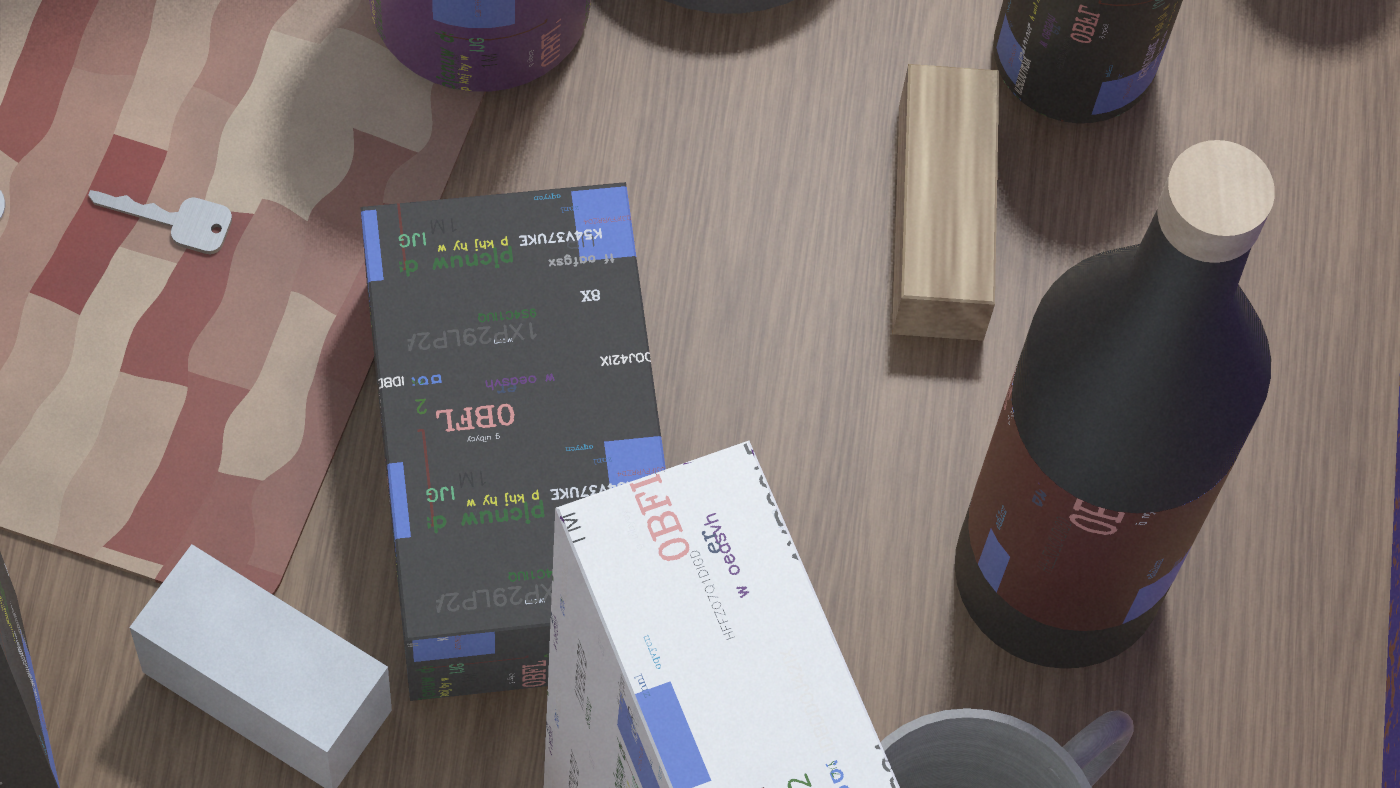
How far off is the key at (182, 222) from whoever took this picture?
1.26 meters
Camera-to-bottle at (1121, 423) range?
1.04 meters
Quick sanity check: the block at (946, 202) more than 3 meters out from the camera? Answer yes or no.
no
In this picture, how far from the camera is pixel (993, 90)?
1.27 meters
